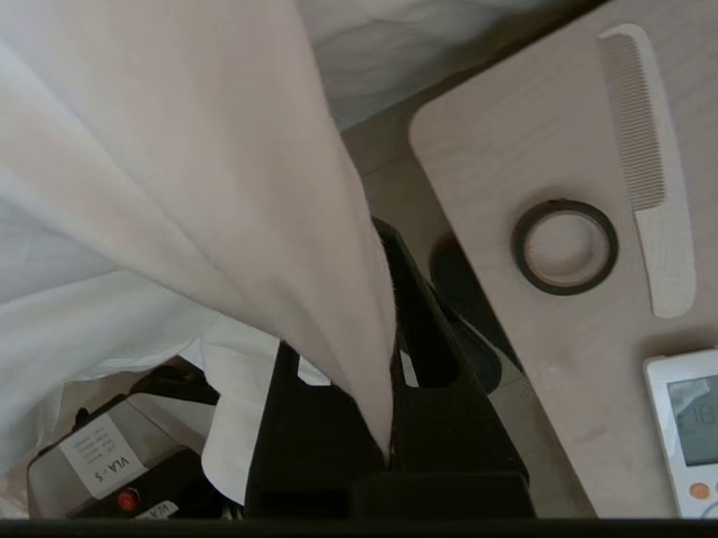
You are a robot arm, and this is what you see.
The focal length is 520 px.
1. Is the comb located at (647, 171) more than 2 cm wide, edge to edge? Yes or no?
Yes.
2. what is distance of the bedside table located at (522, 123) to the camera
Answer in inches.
Depth: 12.5 in.
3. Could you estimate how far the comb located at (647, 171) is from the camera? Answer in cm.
Its depth is about 31.2 cm.
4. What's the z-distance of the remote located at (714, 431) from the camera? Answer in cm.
Depth: 33.2 cm.
